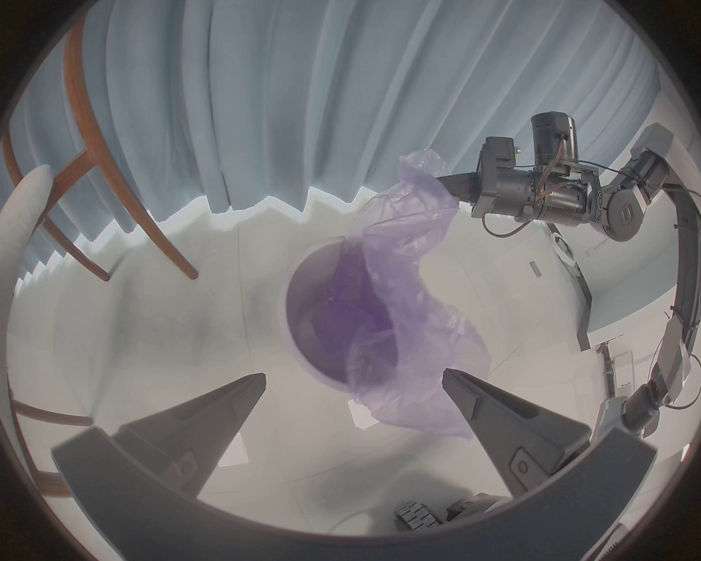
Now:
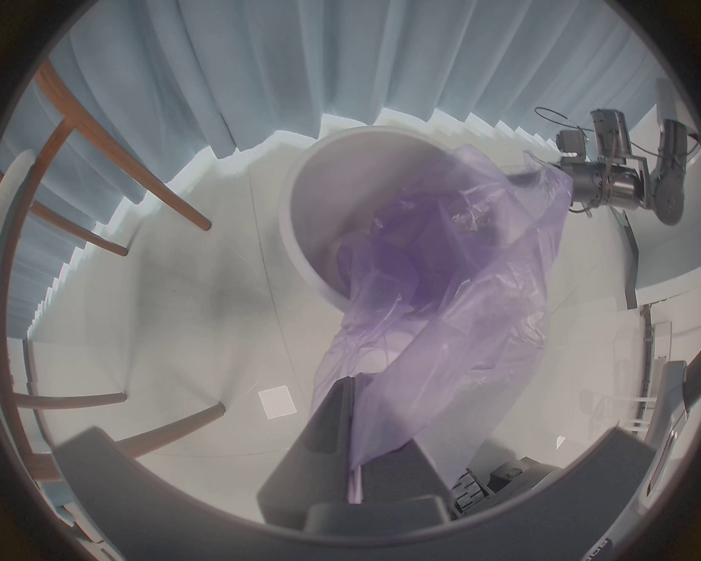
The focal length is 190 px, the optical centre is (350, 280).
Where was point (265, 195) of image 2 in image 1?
[251, 256]
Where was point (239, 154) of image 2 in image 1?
[232, 212]
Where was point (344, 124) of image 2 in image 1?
[326, 199]
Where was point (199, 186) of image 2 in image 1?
[188, 231]
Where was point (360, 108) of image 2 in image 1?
[342, 187]
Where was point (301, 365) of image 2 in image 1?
[270, 414]
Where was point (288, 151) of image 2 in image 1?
[275, 217]
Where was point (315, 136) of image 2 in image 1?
[301, 208]
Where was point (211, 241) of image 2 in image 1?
[196, 290]
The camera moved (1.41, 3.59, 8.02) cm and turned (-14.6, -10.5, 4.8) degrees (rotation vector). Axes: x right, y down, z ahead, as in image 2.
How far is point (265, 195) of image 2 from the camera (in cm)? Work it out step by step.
Same point in image 1: (251, 256)
Lens distortion: too large to triangulate
Depth by eye ≈ 41.9 cm
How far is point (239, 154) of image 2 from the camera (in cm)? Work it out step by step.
Same point in image 1: (232, 212)
Lens distortion: too large to triangulate
Depth by eye ≈ 44.1 cm
